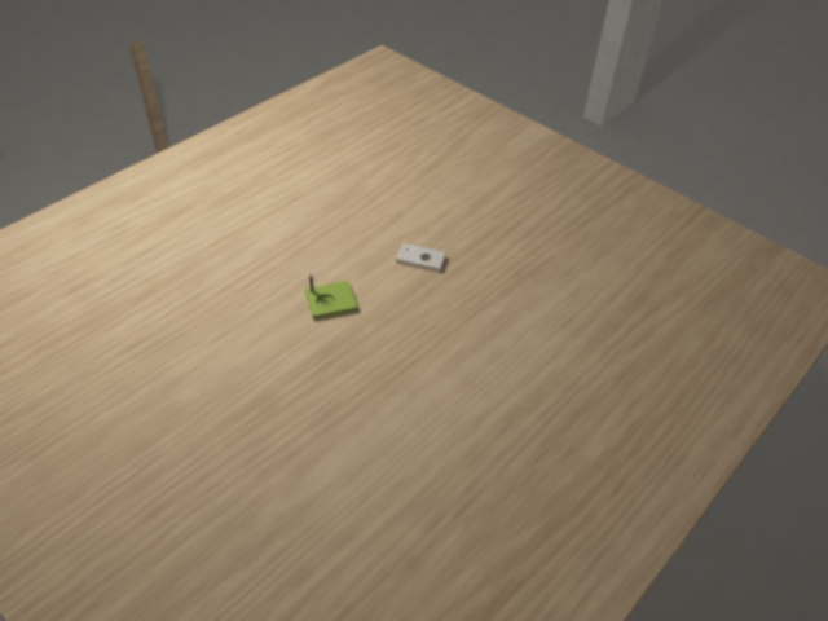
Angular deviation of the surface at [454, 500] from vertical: 90 degrees
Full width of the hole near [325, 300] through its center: 3.0 centimetres
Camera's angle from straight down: 43 degrees
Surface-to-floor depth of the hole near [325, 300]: 0.6 centimetres
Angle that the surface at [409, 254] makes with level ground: 2 degrees
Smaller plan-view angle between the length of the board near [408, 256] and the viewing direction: 76 degrees
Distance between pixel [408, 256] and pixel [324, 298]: 15.8 centimetres
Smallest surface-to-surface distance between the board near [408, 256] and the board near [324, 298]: 9.0 centimetres
